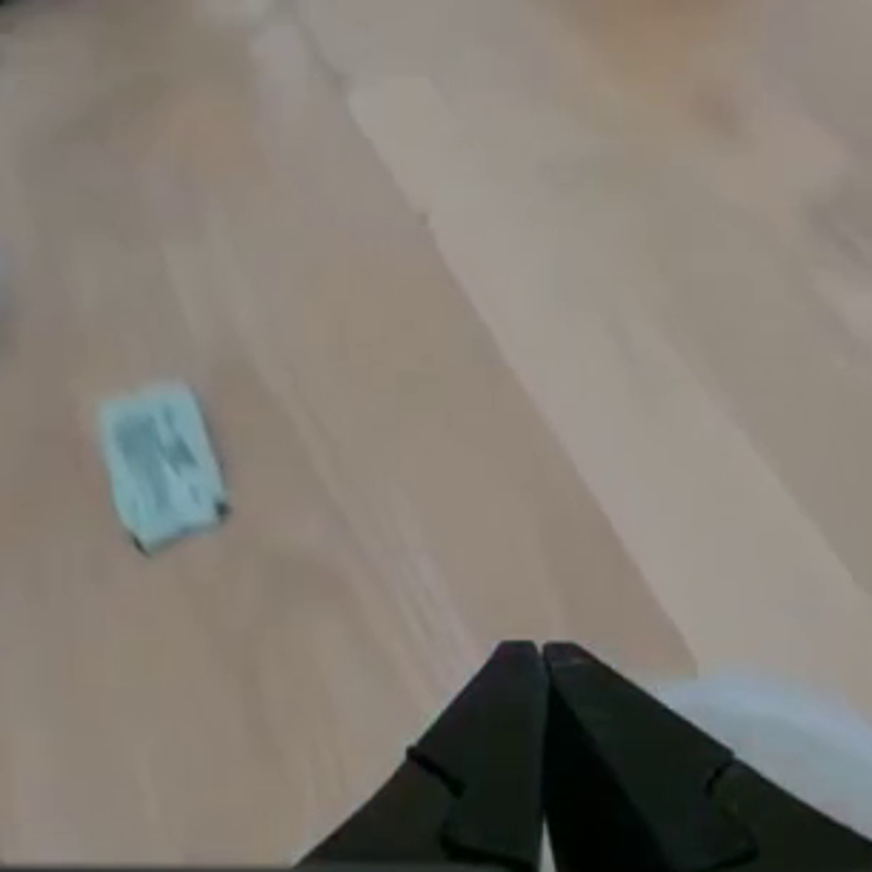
Input: Can you estimate how wide the pale green packet actually is? [inches]
Output: I'd put it at 1.3 inches.
Input: How much distance separates the camera from the pale green packet? [inches]
Output: About 11.9 inches.
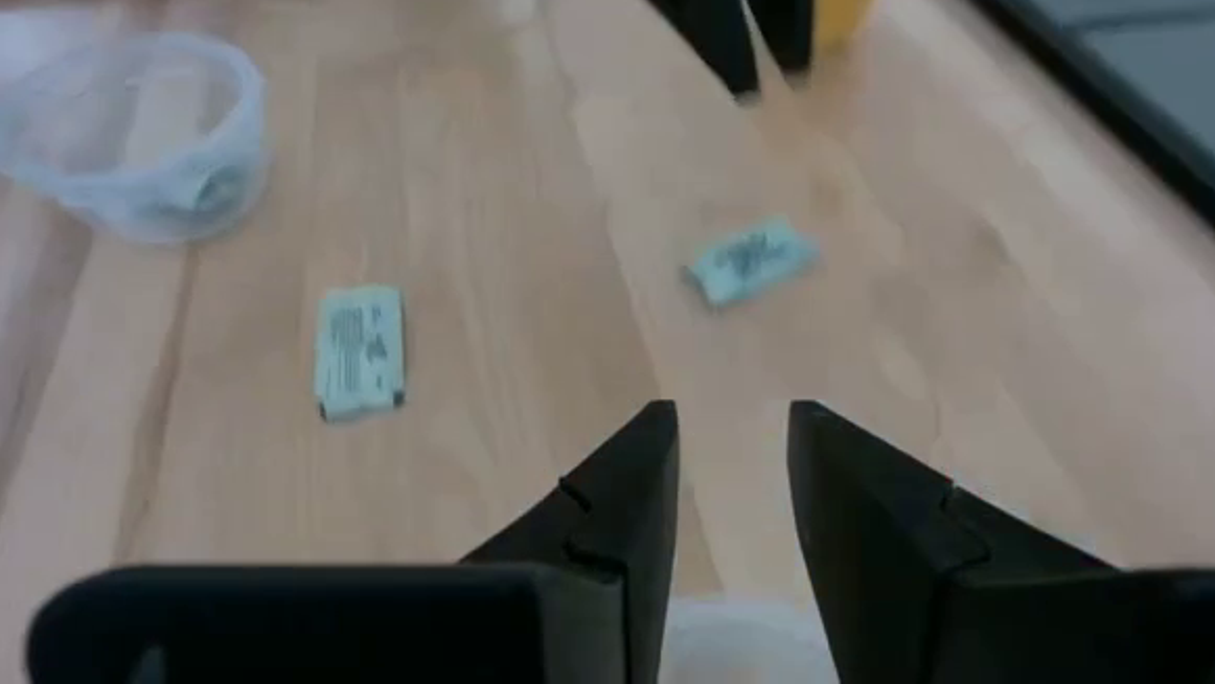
Input: How much distance separates the camera from the pale green packet seen at (x=360, y=337)? [inches]
Output: About 10.8 inches.
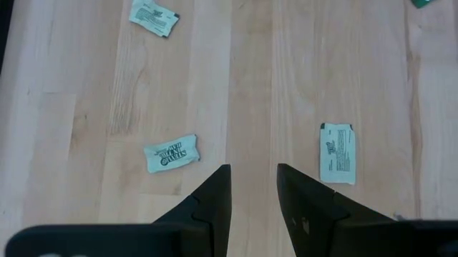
Input: How much distance separates the camera from the pale green packet seen at (x=170, y=154)? [inches]
Output: About 9.7 inches.
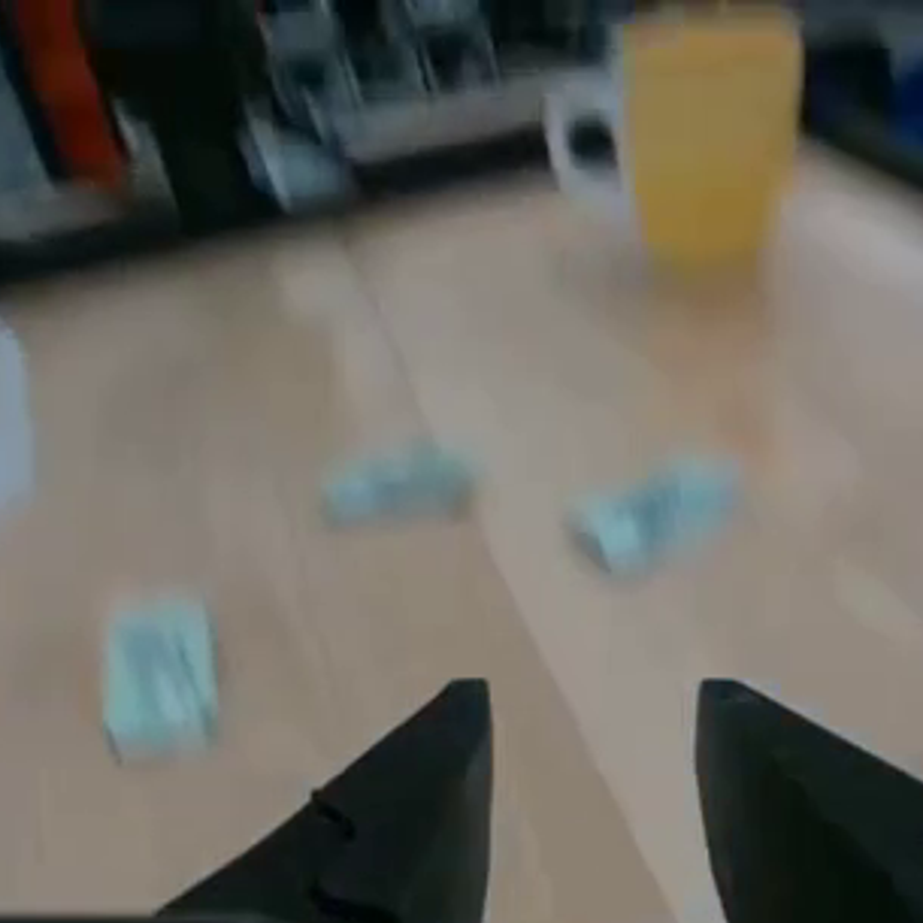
Input: How much distance separates the camera from the pale green packet seen at (x=164, y=700)? [inches]
Output: About 11.6 inches.
